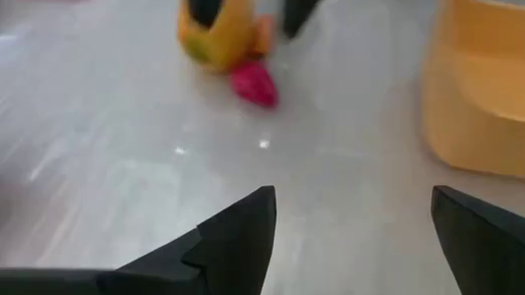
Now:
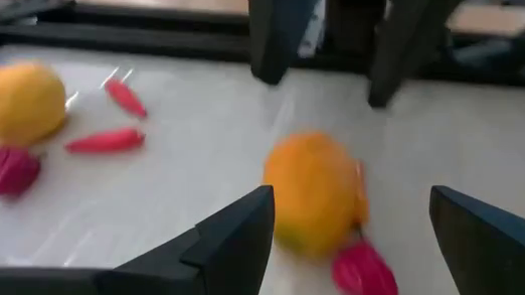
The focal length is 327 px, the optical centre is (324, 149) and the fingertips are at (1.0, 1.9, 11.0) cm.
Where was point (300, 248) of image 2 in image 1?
[206, 60]
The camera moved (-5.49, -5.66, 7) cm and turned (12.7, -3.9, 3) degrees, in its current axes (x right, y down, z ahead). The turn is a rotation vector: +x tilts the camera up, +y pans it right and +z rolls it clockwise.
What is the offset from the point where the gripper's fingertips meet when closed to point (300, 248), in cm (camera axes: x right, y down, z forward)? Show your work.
Match in image 1: (206, 60)
Lens distortion: small
Corrected for the turn = (206, 60) rotated by (-12.7, 3.9, -3) degrees = (232, 141)
Disparity in y = 141 - 248 = -107 px
Pixels from centre = 141 - 149 = -8 px
Depth = (focal length · move down - pixels from centre · move ahead) / disparity = (327 · (-5.66) - (-8) · 7) / (-107) = (-1850.82 - (-56)) / (-107) = -1794.82 / (-107) = 16.8 cm
Right of the camera = (x - centre x) · depth / focal length = (300 - 324) · 16.8 / 327 = -1.2 cm
Down from the camera = (y - centre y) · depth / focal length = (248 - 149) · 16.8 / 327 = 5.1 cm
Offset = (right, down, depth) - fingertips = (-1.2, 5.1, 16.8) - (1.0, 1.9, 11.0) = (-2.2, 3.2, 5.8) cm
Is that point where the fingertips would close? no
